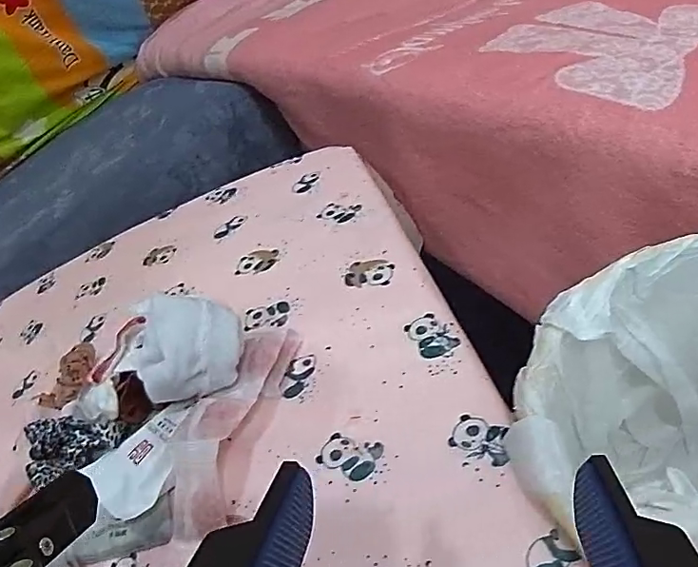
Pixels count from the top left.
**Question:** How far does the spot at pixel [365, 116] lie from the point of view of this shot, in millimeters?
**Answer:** approximately 608 mm

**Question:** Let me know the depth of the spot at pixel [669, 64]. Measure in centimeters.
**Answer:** approximately 42.3 cm

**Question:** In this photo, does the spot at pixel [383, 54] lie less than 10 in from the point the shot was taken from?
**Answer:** no

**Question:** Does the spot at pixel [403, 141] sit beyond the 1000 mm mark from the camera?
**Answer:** no

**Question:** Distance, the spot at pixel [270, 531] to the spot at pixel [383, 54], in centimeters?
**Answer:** approximately 57.3 cm

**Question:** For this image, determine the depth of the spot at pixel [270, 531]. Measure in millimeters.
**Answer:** approximately 95 mm

